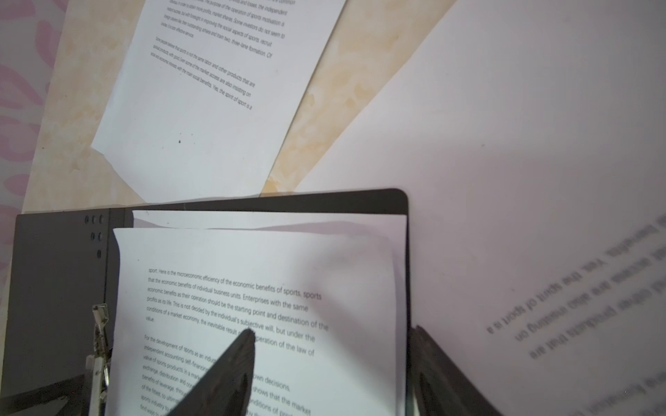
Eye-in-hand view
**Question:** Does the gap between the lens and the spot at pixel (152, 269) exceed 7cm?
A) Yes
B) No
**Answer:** A

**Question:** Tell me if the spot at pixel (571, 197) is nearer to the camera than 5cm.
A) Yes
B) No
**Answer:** B

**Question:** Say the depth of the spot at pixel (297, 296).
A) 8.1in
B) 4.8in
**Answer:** B

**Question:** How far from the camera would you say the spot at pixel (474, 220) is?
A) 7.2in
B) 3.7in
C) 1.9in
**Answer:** B

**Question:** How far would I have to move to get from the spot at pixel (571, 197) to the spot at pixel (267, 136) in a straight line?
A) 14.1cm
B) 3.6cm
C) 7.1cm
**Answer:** A

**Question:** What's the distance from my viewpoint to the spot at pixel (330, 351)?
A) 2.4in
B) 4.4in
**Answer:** B

